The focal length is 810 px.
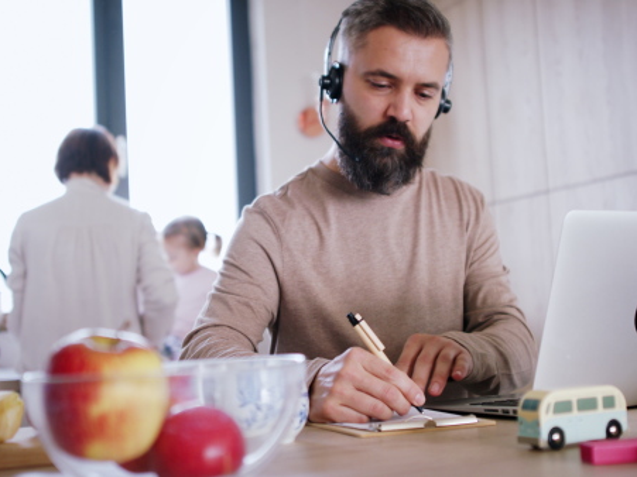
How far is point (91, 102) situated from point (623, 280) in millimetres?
3342

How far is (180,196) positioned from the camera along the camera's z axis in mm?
4017

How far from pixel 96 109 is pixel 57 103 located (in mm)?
182

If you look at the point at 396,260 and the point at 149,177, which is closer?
the point at 396,260

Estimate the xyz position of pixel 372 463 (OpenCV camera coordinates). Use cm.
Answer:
(5, 20, 71)

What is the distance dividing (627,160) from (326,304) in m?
1.95

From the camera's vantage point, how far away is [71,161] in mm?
2616

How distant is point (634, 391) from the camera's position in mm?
1037

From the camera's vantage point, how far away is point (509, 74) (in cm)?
367

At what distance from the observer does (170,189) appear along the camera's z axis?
3.99 m

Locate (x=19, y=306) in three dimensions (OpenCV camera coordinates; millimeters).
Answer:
(-964, 220, 2592)

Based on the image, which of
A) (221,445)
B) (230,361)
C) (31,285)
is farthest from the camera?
(31,285)

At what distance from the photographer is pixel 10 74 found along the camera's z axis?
12.2ft

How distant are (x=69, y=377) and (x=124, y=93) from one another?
3.63m

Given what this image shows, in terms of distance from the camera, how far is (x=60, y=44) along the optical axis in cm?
384

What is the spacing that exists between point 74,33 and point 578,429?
364 cm

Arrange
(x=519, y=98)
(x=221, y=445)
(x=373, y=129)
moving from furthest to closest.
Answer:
(x=519, y=98), (x=373, y=129), (x=221, y=445)

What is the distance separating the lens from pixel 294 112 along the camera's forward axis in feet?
13.5

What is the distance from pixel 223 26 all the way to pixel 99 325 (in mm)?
2178

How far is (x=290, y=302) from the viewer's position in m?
1.54

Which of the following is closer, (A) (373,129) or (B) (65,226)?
(A) (373,129)

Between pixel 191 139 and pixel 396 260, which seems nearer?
pixel 396 260

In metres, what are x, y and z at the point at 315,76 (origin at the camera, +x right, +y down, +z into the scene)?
(-0.01, -0.83, 4.12)
